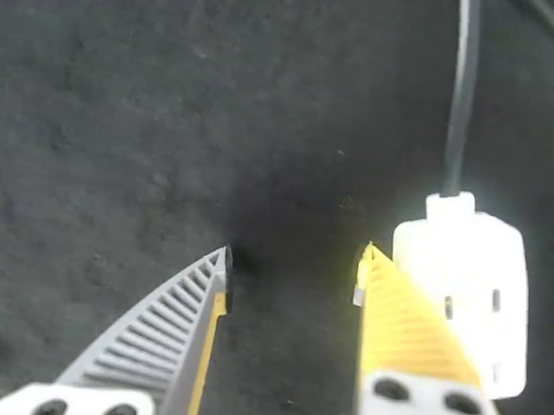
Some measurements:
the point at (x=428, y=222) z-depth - 0.108 m.
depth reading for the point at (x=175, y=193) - 0.110 m.
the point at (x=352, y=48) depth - 0.096 m.
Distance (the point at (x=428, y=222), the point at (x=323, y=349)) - 0.050 m.
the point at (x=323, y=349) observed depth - 0.125 m.
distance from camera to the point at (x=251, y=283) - 0.119 m.
